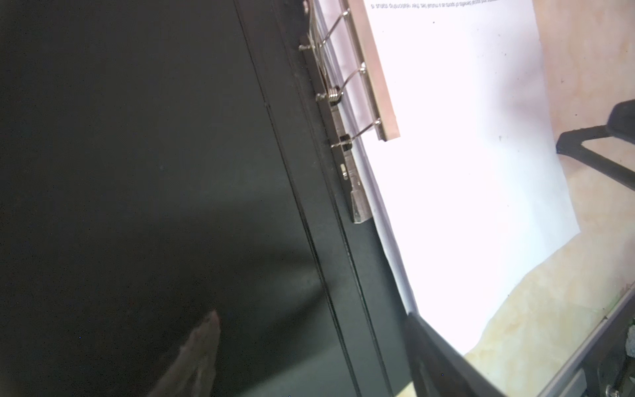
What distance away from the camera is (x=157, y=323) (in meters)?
0.088

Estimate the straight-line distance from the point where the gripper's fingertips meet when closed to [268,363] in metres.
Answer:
0.030

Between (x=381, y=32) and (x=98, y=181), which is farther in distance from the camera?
(x=381, y=32)

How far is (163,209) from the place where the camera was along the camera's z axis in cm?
8.9

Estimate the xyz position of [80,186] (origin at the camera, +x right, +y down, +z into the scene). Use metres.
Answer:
(-0.082, -0.004, 0.080)

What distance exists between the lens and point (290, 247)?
0.356 feet

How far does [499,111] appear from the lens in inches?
6.85

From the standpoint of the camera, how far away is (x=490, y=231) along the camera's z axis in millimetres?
169

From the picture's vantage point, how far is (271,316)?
0.105 metres

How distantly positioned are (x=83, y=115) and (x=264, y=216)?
0.243 ft

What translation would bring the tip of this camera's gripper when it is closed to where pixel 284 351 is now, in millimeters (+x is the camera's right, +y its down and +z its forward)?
(-11, 18, 13)

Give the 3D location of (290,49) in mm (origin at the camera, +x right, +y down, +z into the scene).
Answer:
(-9, -69, 110)

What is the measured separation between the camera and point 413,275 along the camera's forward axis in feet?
0.452

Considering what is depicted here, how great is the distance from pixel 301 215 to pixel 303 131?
0.040 metres

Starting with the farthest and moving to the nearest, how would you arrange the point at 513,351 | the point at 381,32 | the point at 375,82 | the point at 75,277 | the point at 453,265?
the point at 513,351 > the point at 453,265 > the point at 381,32 > the point at 375,82 > the point at 75,277

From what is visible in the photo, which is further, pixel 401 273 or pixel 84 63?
pixel 401 273

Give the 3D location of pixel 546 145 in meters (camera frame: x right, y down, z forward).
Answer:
(0.214, -0.044, 0.201)

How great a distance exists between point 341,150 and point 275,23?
0.065 metres

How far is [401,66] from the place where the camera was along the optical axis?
136mm

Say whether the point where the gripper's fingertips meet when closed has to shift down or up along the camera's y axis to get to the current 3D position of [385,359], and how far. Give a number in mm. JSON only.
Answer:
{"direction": "down", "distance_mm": 37}

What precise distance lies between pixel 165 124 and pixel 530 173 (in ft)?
0.879

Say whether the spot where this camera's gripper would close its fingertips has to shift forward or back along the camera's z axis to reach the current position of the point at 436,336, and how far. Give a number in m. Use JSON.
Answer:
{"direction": "back", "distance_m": 0.017}

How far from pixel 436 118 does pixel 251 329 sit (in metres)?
0.160

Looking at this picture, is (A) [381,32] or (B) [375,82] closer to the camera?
(B) [375,82]

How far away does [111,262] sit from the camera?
8.3 cm

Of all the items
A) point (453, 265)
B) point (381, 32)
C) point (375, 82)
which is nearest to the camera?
point (375, 82)

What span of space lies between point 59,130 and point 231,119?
58mm
